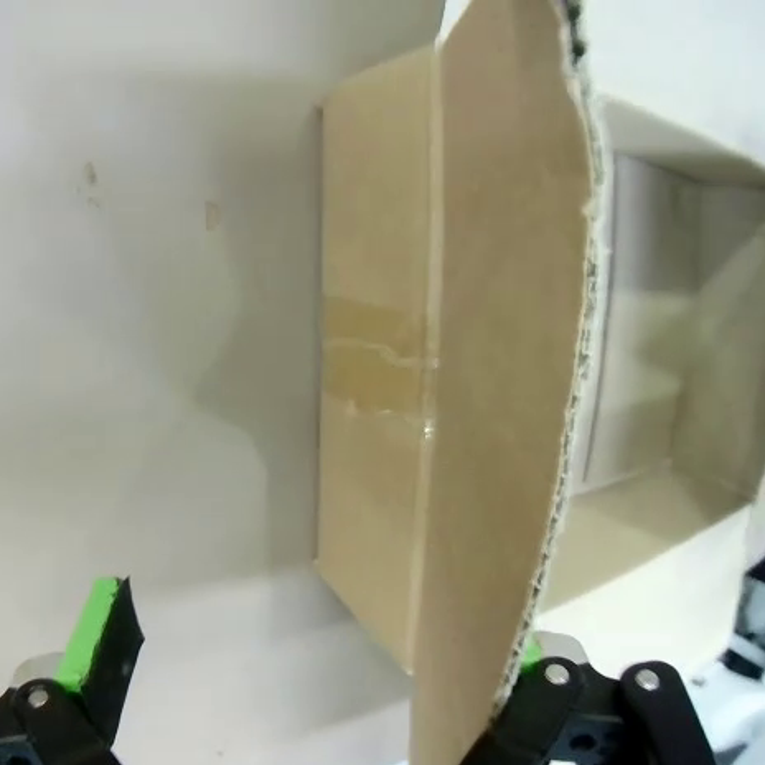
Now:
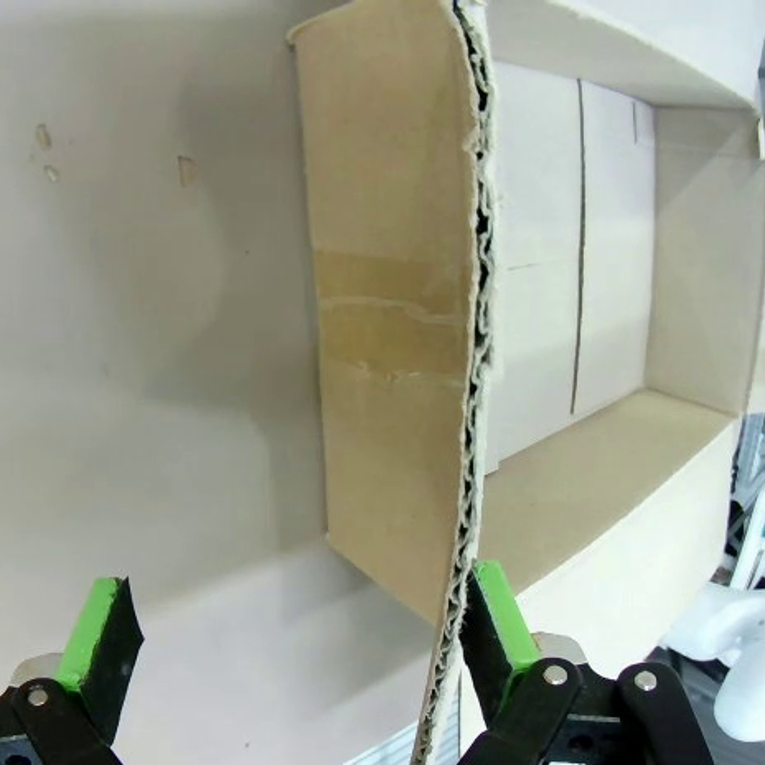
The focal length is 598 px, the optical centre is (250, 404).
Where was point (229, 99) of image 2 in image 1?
[258, 154]
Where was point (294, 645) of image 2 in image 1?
[275, 664]
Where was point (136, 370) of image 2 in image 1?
[150, 384]
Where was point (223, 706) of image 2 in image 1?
[199, 710]
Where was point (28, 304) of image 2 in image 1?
[62, 314]
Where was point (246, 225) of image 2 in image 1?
[263, 267]
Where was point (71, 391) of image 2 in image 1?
[91, 395]
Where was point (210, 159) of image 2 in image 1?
[235, 205]
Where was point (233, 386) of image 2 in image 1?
[238, 411]
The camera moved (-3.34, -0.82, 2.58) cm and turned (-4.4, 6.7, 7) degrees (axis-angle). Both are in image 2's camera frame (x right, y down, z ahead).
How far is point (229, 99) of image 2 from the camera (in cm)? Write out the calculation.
Same point in image 1: (258, 154)
Lens distortion: too large to triangulate
Depth by eye ≈ 22.5 cm
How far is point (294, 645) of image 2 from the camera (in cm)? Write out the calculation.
Same point in image 1: (275, 664)
Lens distortion: too large to triangulate
Depth by eye ≈ 32.9 cm
